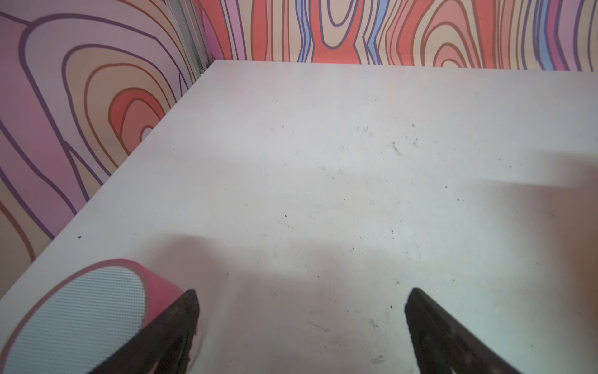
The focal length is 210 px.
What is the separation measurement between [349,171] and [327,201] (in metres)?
0.044

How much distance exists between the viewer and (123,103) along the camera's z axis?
299 mm

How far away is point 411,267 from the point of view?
159 mm

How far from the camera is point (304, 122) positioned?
27.7 centimetres

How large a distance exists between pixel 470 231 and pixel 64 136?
42.3 cm

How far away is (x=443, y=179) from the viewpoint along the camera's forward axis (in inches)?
8.32

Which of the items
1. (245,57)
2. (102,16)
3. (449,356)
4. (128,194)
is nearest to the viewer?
(449,356)

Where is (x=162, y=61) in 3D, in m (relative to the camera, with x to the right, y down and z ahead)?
(-0.237, -0.196, 0.358)

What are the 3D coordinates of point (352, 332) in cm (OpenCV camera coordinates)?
(3.4, 9.0, 13.6)

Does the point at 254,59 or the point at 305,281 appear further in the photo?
the point at 254,59

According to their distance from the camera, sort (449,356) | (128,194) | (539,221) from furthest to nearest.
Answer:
(128,194)
(539,221)
(449,356)

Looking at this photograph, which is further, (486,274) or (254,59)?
(254,59)

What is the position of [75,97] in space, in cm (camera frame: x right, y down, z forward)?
(-26.2, -9.4, 24.3)

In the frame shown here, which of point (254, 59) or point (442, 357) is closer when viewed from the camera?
point (442, 357)

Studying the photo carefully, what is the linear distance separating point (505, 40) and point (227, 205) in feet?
1.669

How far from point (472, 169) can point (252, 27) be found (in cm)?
41.5

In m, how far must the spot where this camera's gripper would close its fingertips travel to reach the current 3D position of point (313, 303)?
0.061

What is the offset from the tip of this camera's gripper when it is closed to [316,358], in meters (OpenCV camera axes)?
(0.011, 0.050, 0.035)

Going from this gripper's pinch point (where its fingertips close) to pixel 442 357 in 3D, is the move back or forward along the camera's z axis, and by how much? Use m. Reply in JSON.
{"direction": "back", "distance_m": 0.027}

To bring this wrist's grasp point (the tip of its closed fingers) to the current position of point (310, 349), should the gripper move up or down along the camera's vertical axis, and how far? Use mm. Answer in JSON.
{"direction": "down", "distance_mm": 46}

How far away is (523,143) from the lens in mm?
240

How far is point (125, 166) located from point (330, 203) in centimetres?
23.1

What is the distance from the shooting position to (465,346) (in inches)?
2.48

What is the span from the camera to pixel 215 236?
18.2 centimetres

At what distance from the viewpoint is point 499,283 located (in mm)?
150

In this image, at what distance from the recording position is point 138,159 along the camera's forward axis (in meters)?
0.241

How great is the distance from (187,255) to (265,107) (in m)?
0.210
